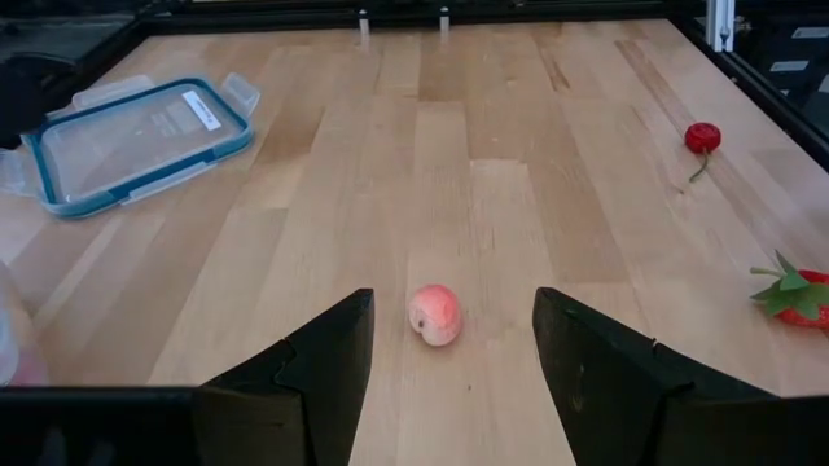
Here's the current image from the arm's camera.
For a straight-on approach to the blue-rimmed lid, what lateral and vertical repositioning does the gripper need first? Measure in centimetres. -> Shift it 28.2 cm to the left and 0.2 cm up.
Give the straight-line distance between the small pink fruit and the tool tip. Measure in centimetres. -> I'd put it at 11.8 cm.
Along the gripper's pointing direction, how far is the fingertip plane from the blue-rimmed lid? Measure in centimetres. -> Still 28.4 cm.
